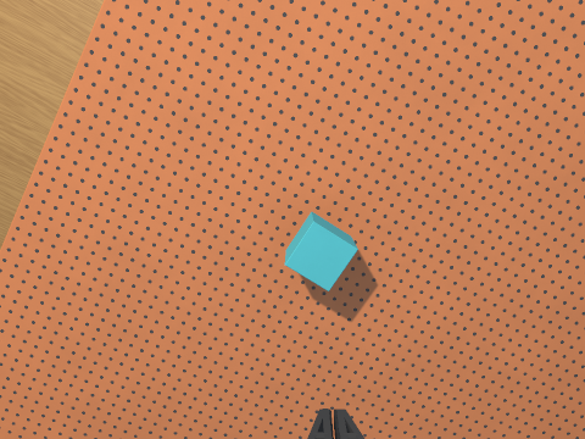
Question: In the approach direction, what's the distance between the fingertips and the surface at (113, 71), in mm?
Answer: The surface at (113, 71): 186 mm.

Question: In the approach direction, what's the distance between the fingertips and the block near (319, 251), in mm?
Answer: The block near (319, 251): 150 mm.

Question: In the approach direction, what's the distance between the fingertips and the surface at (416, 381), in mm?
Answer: The surface at (416, 381): 191 mm.

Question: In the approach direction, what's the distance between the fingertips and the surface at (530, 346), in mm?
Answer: The surface at (530, 346): 193 mm.

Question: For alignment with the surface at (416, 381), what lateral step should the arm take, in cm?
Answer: About 8.9 cm right.

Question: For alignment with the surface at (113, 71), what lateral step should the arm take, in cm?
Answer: Roughly 15.3 cm left.

